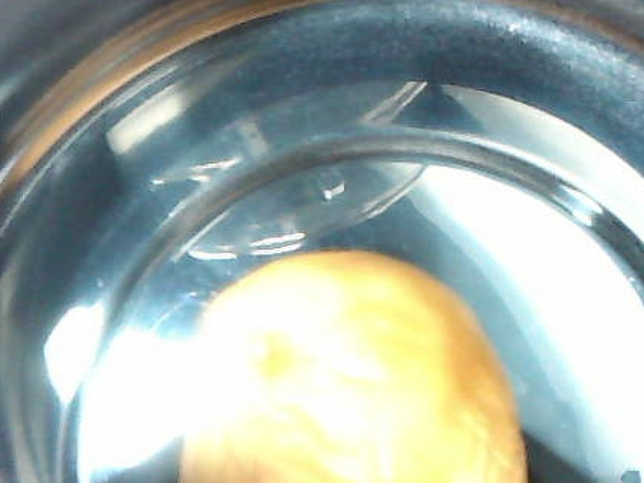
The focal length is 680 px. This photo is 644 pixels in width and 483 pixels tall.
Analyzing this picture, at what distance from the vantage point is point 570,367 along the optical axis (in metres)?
0.14

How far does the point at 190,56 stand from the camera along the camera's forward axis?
13.2 cm

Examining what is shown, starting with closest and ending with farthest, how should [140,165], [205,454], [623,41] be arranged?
[205,454] < [623,41] < [140,165]

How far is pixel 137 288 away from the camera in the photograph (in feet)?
0.48

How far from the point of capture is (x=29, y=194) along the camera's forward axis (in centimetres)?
13.2

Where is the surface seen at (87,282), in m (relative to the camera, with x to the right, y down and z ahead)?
(-0.048, 0.009, 0.143)

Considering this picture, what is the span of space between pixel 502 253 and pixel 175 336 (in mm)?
72

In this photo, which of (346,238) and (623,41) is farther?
(346,238)

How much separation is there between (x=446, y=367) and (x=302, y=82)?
73 mm

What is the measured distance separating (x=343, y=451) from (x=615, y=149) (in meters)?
0.09

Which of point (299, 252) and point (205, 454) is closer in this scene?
point (205, 454)

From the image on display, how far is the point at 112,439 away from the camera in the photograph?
14.1cm

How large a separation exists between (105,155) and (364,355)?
0.08 m

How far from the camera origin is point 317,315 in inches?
3.53

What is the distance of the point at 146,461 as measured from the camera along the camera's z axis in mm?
94

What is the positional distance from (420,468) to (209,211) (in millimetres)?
85

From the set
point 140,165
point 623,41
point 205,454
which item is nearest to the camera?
point 205,454

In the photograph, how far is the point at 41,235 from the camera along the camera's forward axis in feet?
0.45

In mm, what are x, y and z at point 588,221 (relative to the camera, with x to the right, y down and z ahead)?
(56, -4, 144)

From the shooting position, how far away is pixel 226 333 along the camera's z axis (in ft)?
0.31

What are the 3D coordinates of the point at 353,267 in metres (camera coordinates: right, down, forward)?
(0.004, 0.004, 0.096)

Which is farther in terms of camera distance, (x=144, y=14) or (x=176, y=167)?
(x=176, y=167)
